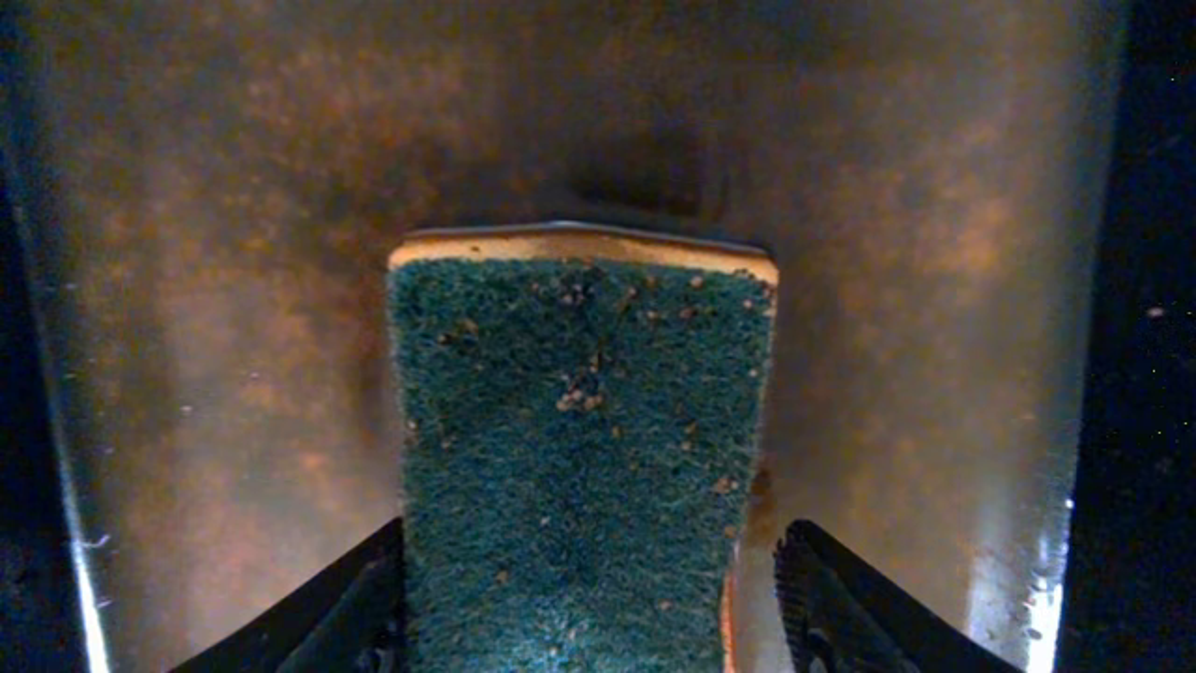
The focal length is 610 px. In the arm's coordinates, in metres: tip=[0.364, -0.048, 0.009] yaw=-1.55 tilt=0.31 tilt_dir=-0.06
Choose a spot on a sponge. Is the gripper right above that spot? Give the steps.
Sponge: at (582, 430)
Where the gripper would land: (597, 552)
Error right in the picture ≈ -0.003 m
Error up in the picture ≈ 0.024 m
Picture right, in the arm's axes = (cos(yaw), sin(yaw)) = (cos(-1.55), sin(-1.55)) = (0.021, -1.000)
Picture up, in the arm's axes = (-sin(yaw), cos(yaw)) = (1.000, 0.021)
Move = error right × picture right + error up × picture up = -0.003 × (0.021, -1.000) + 0.024 × (1.000, 0.021) = (0.024, 0.004) m
Goal = tip + move = (0.364, -0.048) + (0.024, 0.004) = (0.388, -0.044) m
Distance to move = √(0.024² + 0.004²) = 0.024 m
Lined up (within 0.02 m)? 0.024 ≥ 0.02, so no
